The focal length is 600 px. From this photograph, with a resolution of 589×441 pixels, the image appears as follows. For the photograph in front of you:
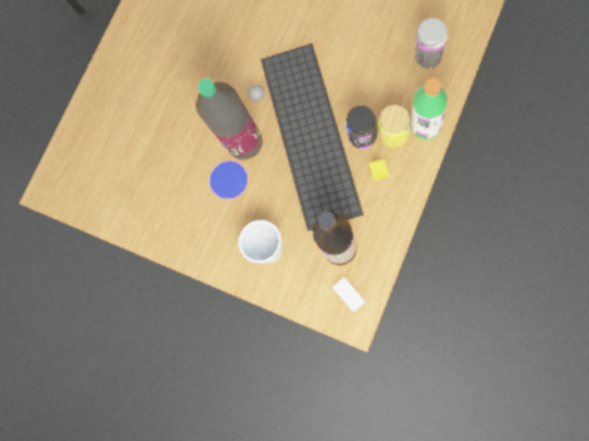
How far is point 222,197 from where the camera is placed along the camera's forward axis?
54.15 inches

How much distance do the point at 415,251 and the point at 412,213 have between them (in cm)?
70.0

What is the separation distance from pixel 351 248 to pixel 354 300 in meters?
0.144

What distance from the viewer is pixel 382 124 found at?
4.127 ft

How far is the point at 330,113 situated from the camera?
136.7 cm

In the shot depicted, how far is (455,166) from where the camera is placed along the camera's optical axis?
6.626 ft

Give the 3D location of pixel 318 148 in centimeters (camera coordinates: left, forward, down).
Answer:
(-5.5, 135.2, -16.4)

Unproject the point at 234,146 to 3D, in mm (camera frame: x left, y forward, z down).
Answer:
(128, 1298, -161)

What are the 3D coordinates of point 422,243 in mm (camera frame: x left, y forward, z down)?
(-426, 1983, 74)

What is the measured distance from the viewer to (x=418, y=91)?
3.911ft

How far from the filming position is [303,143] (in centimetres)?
136.1

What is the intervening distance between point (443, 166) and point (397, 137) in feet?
2.625

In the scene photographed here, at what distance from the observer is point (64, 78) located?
2.318 metres

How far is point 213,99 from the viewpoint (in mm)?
1121

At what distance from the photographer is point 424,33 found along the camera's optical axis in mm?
1261
